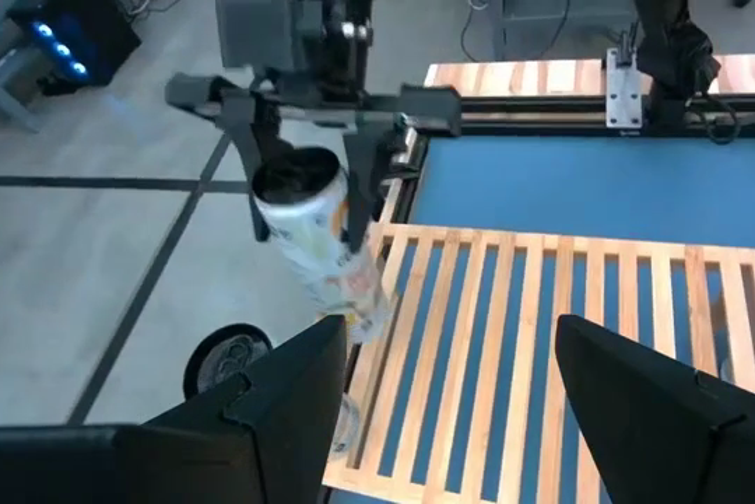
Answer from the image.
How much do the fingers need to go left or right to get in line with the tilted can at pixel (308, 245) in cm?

left by 7.3

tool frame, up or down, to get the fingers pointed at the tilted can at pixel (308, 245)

down

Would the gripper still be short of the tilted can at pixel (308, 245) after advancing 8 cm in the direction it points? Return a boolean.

true

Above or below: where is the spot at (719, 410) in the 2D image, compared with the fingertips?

below

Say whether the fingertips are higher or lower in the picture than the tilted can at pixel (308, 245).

lower

